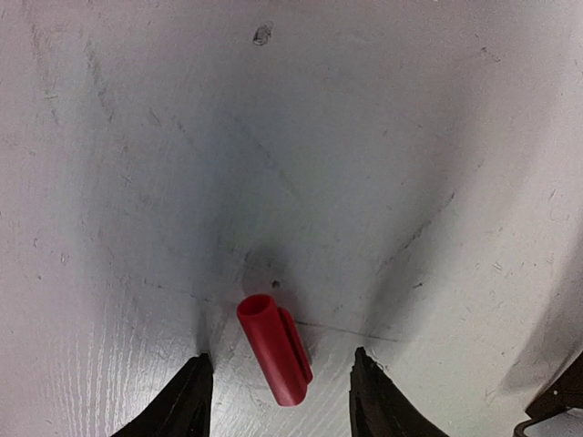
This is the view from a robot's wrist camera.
Prompt: How far back from the lens is the red marker cap @ (x=273, y=346)?
A: 3.3 inches
B: 5.9 inches
C: 1.8 inches
Response: A

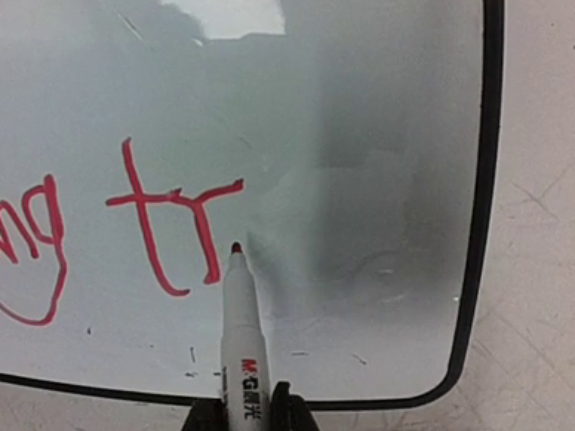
Prompt: How far back from the lens is the whiteboard @ (x=271, y=28)?
A: 8.8 inches
B: 5.0 inches
C: 15.6 inches
Response: B

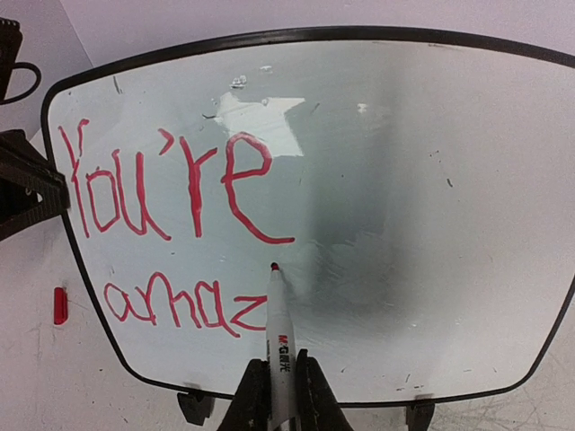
Prompt: How far back from the lens is pixel (x=373, y=260)?
A: 10.9 inches
B: 5.3 inches
Response: B

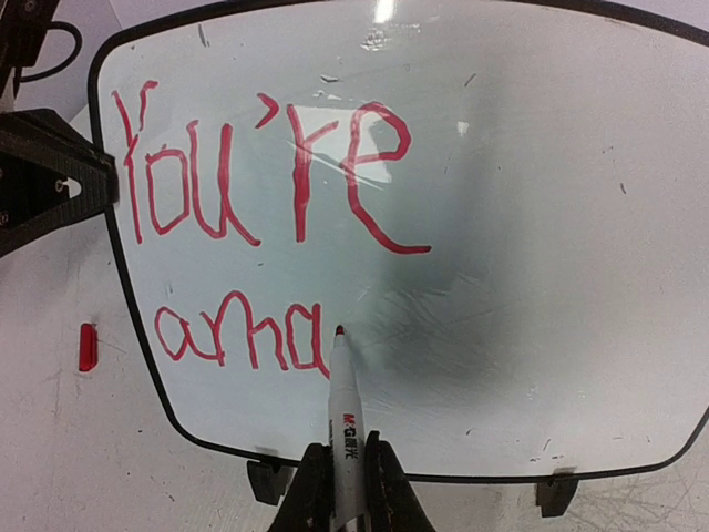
Prompt: How far back from the lens is the marker @ (x=345, y=412)?
A: 6.0 inches
B: 3.9 inches
Response: B

